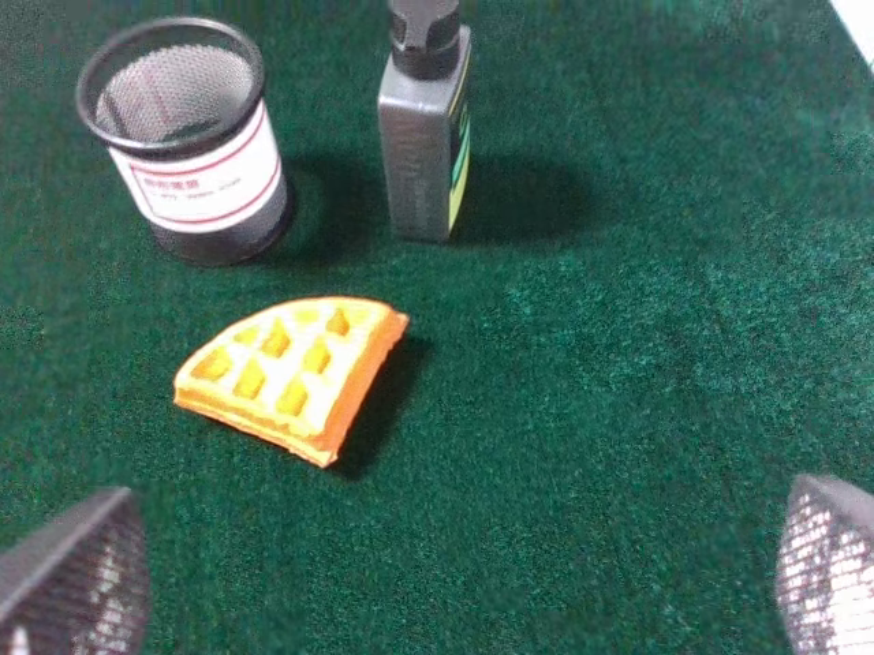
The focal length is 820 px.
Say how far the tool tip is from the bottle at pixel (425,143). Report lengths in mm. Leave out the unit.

305

